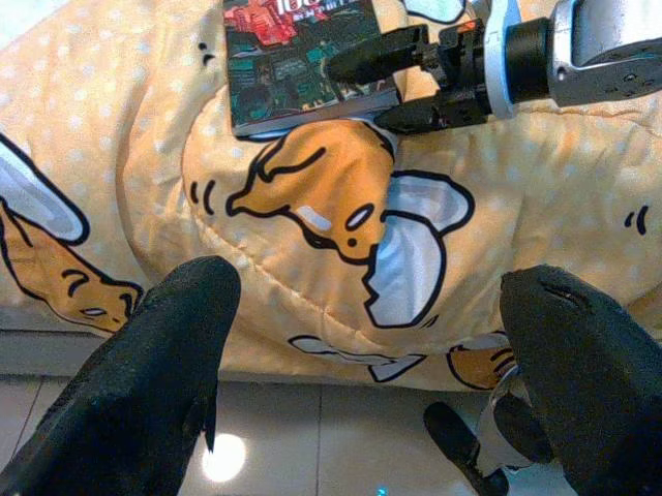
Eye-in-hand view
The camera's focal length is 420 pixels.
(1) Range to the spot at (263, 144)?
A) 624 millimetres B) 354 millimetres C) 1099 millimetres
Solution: B)
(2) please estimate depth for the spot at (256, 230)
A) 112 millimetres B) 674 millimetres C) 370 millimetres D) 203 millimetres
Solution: C)
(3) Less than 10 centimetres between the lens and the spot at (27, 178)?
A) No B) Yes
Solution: A)
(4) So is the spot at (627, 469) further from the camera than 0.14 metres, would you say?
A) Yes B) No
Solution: B)
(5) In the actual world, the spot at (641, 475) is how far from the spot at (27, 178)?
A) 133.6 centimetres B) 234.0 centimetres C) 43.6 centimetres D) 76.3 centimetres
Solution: C)
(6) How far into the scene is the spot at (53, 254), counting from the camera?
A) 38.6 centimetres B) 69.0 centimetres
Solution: A)
